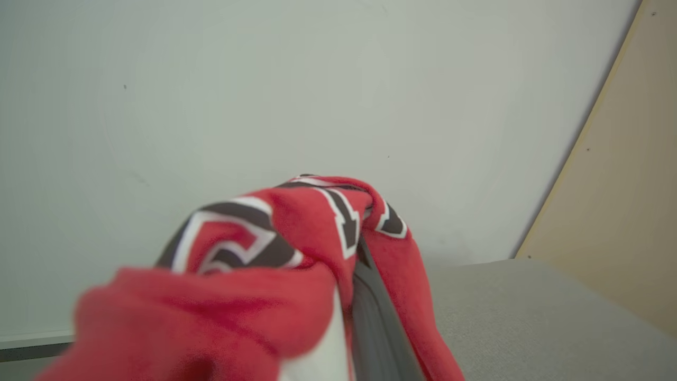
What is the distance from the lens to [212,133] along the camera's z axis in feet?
1.52

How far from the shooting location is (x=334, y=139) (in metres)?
0.55

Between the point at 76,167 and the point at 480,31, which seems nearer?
the point at 76,167

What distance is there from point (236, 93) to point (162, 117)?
0.13 metres

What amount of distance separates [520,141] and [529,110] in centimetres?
8.5

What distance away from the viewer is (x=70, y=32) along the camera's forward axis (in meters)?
0.34

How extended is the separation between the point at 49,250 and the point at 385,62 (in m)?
0.72

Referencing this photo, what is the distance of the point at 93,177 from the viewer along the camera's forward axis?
42.2 centimetres

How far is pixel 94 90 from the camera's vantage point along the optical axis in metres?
0.38

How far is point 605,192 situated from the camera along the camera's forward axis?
0.71m

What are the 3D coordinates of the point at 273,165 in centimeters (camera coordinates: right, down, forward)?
(-13.1, -9.4, 52.6)

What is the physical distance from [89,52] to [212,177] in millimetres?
249

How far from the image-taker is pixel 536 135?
2.465 feet

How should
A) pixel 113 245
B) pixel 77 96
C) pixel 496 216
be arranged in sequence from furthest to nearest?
pixel 496 216 → pixel 113 245 → pixel 77 96

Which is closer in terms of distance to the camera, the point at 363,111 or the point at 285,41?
the point at 285,41

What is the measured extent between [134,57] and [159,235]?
30.8 centimetres

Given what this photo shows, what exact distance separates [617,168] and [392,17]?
737 mm

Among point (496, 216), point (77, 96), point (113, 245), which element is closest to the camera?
point (77, 96)

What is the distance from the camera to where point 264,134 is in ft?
1.62

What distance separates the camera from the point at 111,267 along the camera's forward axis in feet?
1.62

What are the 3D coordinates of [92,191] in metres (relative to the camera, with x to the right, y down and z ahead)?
(-0.421, -0.034, 0.430)

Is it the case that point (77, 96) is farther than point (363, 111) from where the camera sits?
No

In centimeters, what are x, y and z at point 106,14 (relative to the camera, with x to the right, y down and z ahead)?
(-32.9, -28.2, 34.6)
